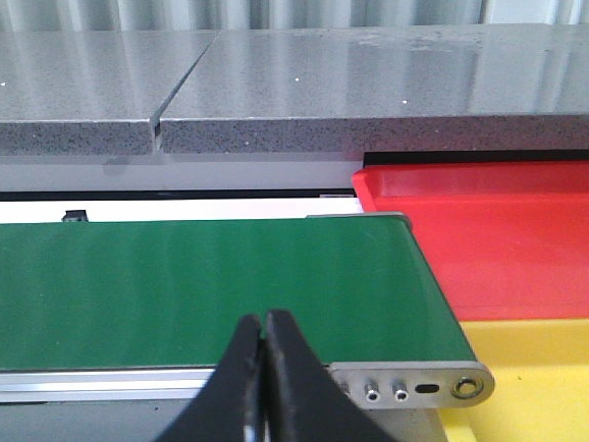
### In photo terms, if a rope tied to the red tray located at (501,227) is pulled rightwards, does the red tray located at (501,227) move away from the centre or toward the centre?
Away from the centre

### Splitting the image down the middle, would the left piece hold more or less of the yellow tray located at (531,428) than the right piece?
Less

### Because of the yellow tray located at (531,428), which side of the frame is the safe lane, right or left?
Left

